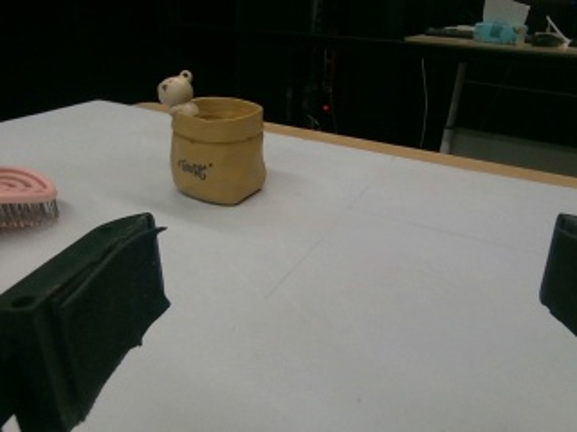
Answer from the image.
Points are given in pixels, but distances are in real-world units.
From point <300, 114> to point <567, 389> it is 1989 mm.
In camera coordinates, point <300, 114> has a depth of 2066 mm.
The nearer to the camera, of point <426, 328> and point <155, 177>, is point <426, 328>.
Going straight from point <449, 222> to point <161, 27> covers 1413 mm.
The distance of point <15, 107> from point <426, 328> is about 1370 mm.
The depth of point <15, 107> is 1201 mm.
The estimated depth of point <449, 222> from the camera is 320 mm.
